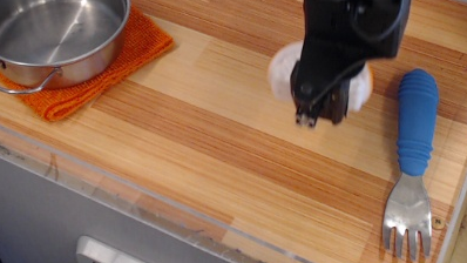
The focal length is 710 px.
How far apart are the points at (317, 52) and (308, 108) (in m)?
0.03
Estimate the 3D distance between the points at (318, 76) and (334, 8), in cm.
3.5
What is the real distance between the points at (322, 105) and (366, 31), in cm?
5.1
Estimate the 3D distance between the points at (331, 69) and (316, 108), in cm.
2.3
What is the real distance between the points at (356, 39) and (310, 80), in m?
0.03
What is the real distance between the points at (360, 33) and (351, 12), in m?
0.02
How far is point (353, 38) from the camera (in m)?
0.35
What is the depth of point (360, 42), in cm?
35.3
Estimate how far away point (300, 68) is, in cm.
35.4
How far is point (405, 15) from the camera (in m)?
0.35
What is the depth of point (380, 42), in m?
0.35
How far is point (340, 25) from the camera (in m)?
0.35
